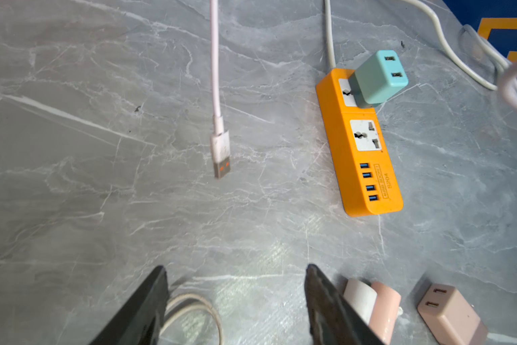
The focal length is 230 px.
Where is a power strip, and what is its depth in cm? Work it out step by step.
Location: (370, 192)
Endpoints: (341, 68), (375, 214)
Span in pixels = √((375 - 341)² + (214 - 68)²) = 150 px
True span ≈ 15.6 cm
Distance from the camera = focal length · true span / span in pixels = 230 · 15.6 / 150 = 23.9 cm
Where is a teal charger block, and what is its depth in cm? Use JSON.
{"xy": [382, 78], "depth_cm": 22.3}
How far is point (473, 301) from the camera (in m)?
0.255
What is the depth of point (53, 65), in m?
0.214
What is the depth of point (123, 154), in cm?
20.6
